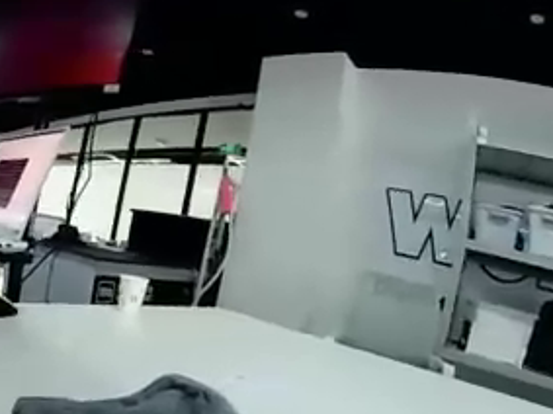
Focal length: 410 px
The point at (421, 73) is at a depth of 297.0 centimeters.
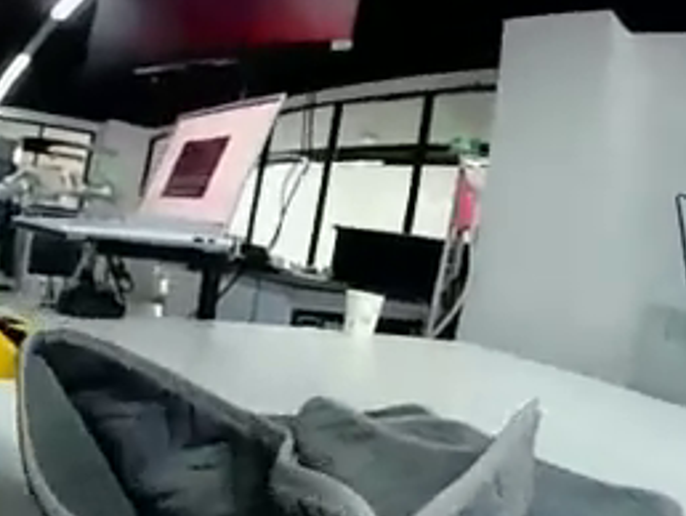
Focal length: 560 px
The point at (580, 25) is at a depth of 278.9 centimeters.
